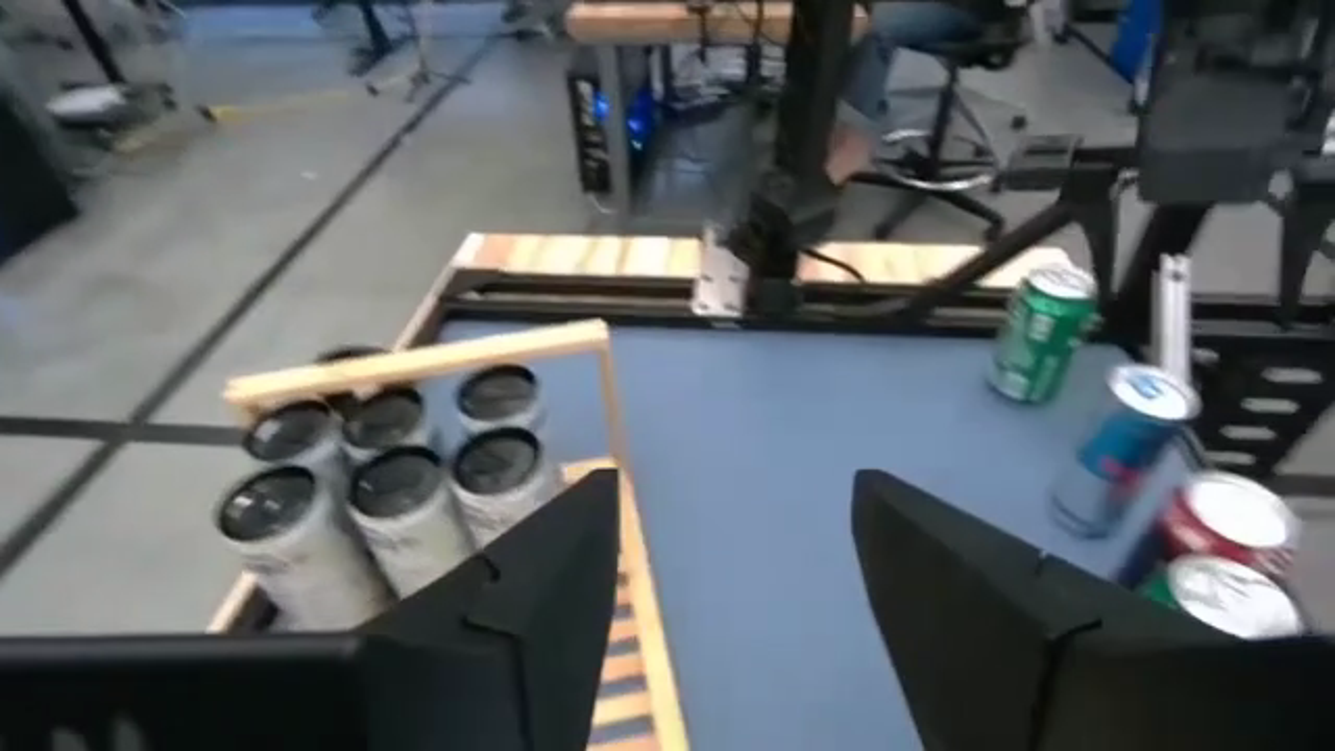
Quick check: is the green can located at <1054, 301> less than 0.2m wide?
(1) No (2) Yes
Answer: (2) Yes
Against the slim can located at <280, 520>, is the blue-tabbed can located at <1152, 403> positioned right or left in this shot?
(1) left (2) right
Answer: (2) right
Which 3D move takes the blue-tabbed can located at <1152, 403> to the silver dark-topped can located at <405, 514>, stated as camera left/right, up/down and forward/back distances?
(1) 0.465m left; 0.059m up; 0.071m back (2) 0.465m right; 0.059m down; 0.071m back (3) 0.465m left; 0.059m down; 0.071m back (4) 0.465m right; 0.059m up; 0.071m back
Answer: (3) 0.465m left; 0.059m down; 0.071m back
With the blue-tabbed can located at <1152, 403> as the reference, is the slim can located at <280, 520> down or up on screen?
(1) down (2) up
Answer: (1) down
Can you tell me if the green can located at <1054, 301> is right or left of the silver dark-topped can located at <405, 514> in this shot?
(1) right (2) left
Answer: (1) right
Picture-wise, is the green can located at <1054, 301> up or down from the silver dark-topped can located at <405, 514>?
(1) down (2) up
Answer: (2) up
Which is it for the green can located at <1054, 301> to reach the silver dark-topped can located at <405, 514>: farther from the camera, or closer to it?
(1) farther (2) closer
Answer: (2) closer
